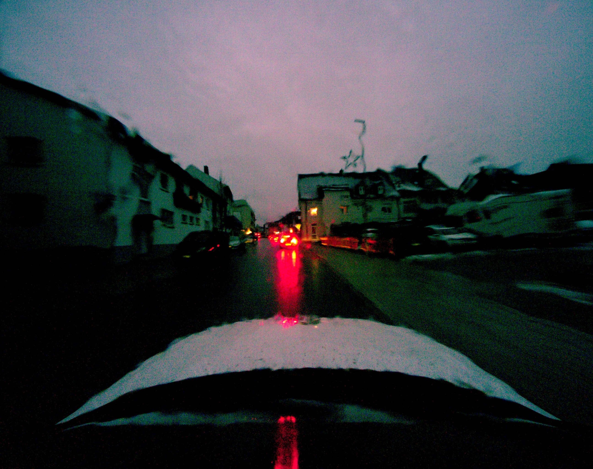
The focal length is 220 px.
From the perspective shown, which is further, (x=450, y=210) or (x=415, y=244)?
(x=450, y=210)

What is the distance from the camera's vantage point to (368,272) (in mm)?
7919

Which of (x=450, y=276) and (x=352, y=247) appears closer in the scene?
(x=450, y=276)

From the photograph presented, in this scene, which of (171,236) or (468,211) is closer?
(468,211)

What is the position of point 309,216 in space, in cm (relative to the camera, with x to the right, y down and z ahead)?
(145, -269, 3525)

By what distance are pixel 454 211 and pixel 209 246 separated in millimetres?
16967

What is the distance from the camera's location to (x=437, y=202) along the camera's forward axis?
118 ft

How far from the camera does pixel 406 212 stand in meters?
37.2

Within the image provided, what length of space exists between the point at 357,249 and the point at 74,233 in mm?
16316

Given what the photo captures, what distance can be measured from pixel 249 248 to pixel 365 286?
113ft

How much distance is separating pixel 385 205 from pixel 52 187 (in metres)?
35.8

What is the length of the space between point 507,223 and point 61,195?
77.5 feet

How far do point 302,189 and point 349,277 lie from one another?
101 ft

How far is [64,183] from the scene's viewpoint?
36.6 feet

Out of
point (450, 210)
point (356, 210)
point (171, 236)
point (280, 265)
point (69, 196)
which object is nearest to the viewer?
point (280, 265)

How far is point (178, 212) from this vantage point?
19543 mm

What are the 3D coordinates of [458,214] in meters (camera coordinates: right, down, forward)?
(11.24, -1.29, 15.76)

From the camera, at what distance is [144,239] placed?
49.3 ft

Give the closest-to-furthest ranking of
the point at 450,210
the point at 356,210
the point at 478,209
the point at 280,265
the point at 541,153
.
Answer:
the point at 541,153 → the point at 280,265 → the point at 478,209 → the point at 450,210 → the point at 356,210

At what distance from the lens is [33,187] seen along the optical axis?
10962mm

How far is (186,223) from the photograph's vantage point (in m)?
21.3

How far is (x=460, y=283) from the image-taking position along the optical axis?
5794 millimetres

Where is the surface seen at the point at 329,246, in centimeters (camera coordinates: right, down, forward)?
(303, 134, 2330)
